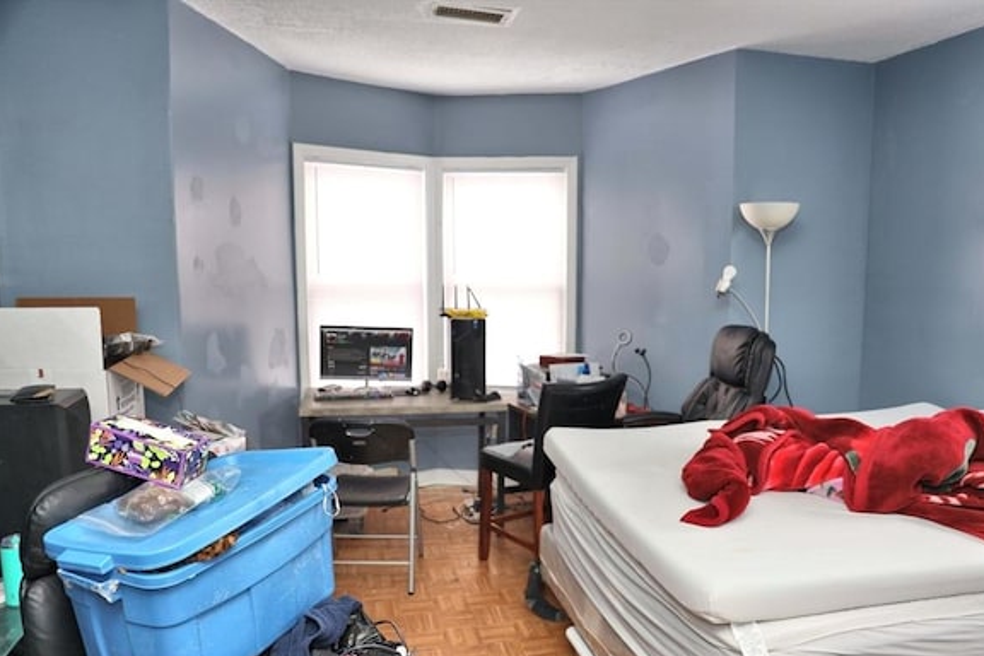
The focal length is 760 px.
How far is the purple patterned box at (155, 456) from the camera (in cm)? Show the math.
Endpoints: (90, 435), (206, 466)
Physical span ≈ 23.8 cm
Span in the image = √((206 - 90)² + (466 - 435)²) = 120 px
Distance = focal length · physical span / span in the image = 760 · 23.8 / 120 = 150.7 cm
